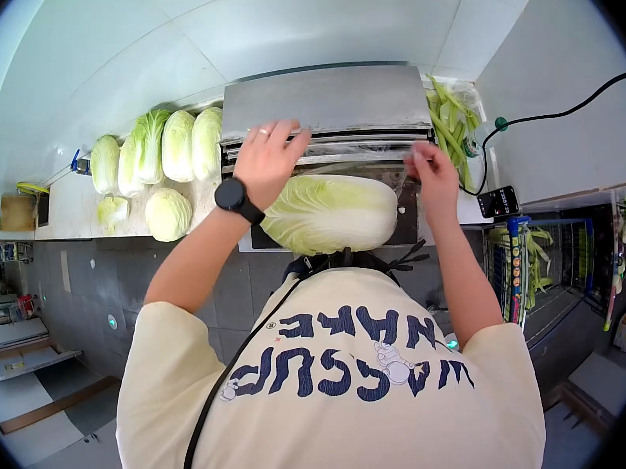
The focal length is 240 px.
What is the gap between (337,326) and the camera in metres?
0.261

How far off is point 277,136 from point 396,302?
0.272 meters

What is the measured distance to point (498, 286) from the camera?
0.768 meters

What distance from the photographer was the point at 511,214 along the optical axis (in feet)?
1.536

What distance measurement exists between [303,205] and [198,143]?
1.278 feet

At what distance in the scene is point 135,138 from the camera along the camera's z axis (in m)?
0.546

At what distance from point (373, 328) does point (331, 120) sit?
1.380 feet

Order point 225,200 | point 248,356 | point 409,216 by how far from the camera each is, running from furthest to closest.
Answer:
point 409,216 → point 225,200 → point 248,356

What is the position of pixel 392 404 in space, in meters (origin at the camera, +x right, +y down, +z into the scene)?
(0.072, 0.151, 0.166)

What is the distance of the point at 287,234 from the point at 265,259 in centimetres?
113.2

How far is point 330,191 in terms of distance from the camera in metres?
0.387

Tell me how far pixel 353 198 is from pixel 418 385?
0.298 m

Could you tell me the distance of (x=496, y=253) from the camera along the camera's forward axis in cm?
78.9

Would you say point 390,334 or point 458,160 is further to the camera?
point 458,160

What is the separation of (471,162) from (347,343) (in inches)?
25.53

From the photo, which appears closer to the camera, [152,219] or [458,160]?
[458,160]

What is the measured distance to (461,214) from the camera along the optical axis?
0.608 metres

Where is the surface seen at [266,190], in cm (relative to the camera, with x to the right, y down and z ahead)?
(-6.2, -5.8, 31.3)

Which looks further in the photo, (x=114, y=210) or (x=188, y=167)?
(x=114, y=210)

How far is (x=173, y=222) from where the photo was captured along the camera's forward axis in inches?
25.66

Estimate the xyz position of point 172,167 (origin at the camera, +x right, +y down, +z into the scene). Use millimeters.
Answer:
(-429, -203, 626)

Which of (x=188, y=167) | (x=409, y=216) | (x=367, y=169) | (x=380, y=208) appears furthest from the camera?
(x=188, y=167)

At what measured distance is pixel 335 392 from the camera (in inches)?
7.02
